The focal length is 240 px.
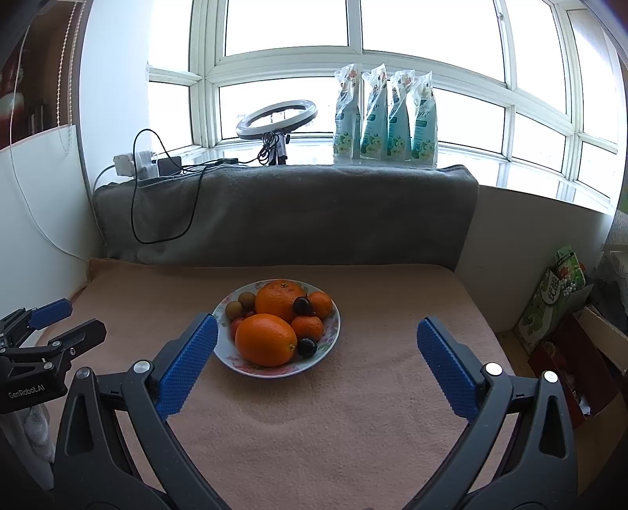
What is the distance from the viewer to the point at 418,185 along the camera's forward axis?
0.367 metres

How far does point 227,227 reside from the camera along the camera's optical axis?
39.5cm

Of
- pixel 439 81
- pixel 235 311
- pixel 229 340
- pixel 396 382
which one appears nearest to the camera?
pixel 396 382

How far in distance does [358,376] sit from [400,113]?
1.729 feet

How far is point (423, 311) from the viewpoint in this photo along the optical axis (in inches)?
13.78

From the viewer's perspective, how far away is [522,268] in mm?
449

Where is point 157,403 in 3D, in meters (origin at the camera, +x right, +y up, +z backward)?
(-0.053, -0.052, -0.055)

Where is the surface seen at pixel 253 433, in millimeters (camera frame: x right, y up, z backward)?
(-66, -197, -194)

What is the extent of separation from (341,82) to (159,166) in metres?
0.452

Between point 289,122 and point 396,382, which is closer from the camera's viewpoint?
point 396,382

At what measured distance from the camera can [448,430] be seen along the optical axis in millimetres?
177

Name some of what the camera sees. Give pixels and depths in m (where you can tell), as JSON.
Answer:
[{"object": "grey blanket", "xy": [283, 212], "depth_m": 0.390}, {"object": "floral plate", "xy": [332, 327], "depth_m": 0.308}, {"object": "peach-covered table", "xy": [314, 411], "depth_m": 0.222}, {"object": "black cable", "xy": [132, 204]}, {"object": "ring light", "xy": [276, 117]}]

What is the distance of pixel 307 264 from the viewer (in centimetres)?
45.2

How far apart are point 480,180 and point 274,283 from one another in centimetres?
43.2

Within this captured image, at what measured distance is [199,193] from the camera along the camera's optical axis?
384mm

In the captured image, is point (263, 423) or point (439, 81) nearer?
point (263, 423)

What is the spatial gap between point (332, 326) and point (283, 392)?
10.8cm

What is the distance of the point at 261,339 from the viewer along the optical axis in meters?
0.252
